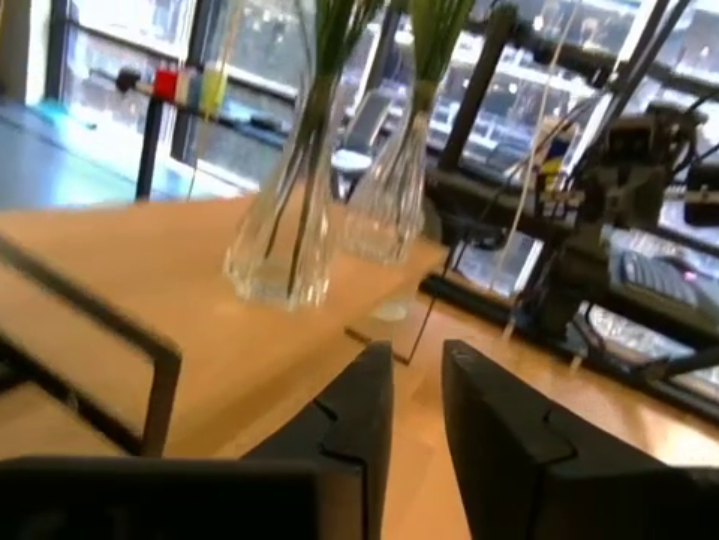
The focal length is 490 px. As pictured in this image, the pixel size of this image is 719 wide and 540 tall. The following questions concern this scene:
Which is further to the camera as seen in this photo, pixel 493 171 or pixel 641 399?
pixel 493 171

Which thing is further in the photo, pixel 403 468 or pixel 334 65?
pixel 403 468

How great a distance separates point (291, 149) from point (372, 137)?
2.972 metres

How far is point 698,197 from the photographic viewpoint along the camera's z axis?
47.7 centimetres

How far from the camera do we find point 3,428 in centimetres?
32.5

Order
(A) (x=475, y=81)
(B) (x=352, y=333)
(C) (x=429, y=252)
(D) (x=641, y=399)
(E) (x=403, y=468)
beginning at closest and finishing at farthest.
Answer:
(E) (x=403, y=468), (C) (x=429, y=252), (B) (x=352, y=333), (D) (x=641, y=399), (A) (x=475, y=81)

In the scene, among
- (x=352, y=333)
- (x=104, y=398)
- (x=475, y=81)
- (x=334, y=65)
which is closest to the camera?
(x=104, y=398)

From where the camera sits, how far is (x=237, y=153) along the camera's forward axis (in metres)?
3.317

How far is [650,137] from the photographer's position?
0.512 m

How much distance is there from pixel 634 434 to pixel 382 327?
13.21 inches

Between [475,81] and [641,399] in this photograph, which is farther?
[475,81]

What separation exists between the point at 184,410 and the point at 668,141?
1.805 feet

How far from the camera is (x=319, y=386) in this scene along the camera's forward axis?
48.2 centimetres

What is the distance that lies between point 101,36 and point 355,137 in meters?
2.595

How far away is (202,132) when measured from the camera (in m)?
3.382

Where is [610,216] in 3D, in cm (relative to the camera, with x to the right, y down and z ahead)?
(25.6, -5.4, 49.3)

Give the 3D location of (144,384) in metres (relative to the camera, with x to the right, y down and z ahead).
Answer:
(-0.085, 0.045, 0.191)

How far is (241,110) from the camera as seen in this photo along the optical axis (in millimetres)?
2606

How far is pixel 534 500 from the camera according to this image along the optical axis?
57mm

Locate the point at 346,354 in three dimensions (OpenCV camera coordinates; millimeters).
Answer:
(-15, 96, 552)

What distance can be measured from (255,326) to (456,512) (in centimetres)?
24.4

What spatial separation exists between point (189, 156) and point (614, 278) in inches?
122.52

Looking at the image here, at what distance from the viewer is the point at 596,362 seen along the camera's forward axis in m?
0.734
